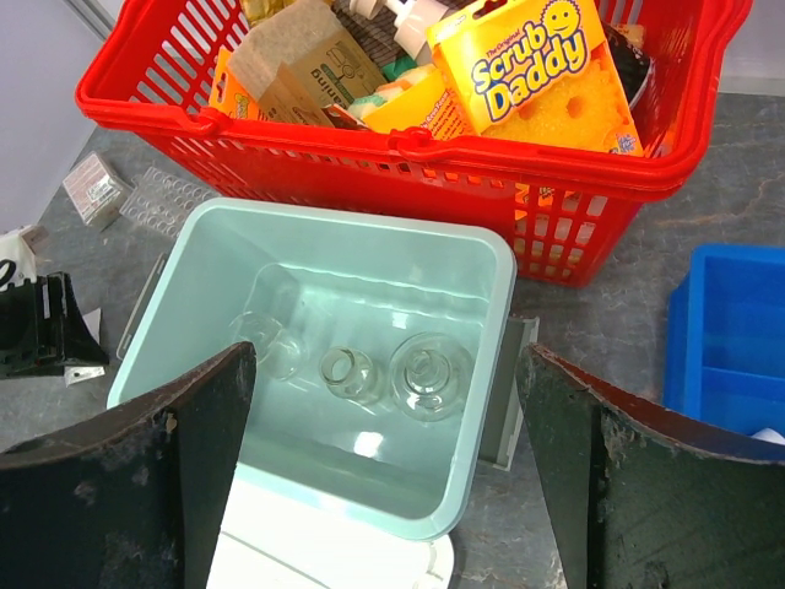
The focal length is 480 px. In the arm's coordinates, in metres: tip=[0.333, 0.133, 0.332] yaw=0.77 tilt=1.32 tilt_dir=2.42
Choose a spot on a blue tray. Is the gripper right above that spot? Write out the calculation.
Blue tray: pixel (726, 315)
Going straight down, the gripper lands at: (461, 432)
Error right in the image ≈ 0.218 m
Error up in the image ≈ 0.107 m
Image right, in the arm's axes = (cos(yaw), sin(yaw)) = (cos(0.77), sin(0.77)) = (0.718, 0.696)
Image up, in the arm's axes = (-sin(yaw), cos(yaw)) = (-0.696, 0.718)
Move = error right × image right + error up × image up = 0.218 × (0.718, 0.696) + 0.107 × (-0.696, 0.718) = (0.082, 0.229) m
Goal = tip + move = (0.333, 0.133) + (0.082, 0.229) = (0.415, 0.362) m
Length of the move = √(0.082² + 0.229²) = 0.243 m
Lined up (within 0.02 m)? 0.243 ≥ 0.02, so no
